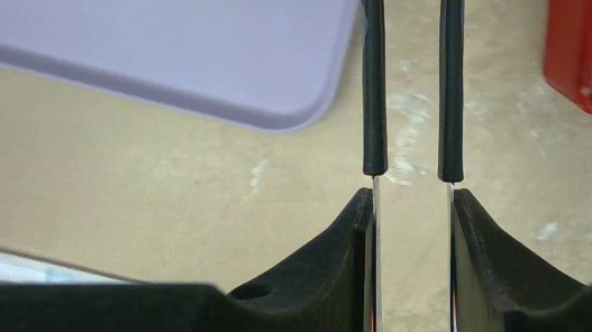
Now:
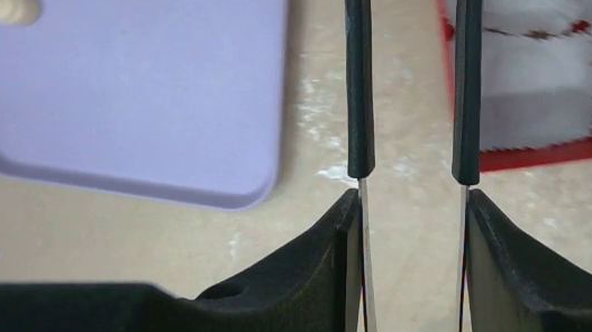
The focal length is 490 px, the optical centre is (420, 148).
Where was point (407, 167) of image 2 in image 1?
[478, 105]
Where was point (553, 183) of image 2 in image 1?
out of view
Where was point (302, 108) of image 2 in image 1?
hidden
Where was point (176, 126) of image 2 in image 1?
[210, 19]
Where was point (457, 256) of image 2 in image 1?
[511, 207]
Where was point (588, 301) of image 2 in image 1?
on the gripper
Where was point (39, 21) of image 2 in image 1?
out of view
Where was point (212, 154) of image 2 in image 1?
[251, 60]
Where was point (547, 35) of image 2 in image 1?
out of view
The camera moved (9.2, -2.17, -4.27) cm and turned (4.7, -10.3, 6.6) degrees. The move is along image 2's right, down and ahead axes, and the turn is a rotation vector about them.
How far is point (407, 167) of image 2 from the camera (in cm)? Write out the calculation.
Match in image 1: (478, 105)
Lens distortion: small
Without the rotation = (478, 105) rotated by (-4.7, 10.3, -6.6) degrees = (566, 133)
Parallax in x = 566 - 407 = 159 px
Pixels from centre = 566 - 420 = 146 px
Depth = (focal length · move right - pixels from centre · move ahead) / parallax = (490 · 9.2 - 146 · (-4.27)) / 159 = (4508 - (-623.42)) / 159 = 5131.42 / 159 = 32.3 cm
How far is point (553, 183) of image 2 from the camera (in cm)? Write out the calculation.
Match in image 1: out of view, so can't triangulate
Estimated depth ≈ 31.8 cm
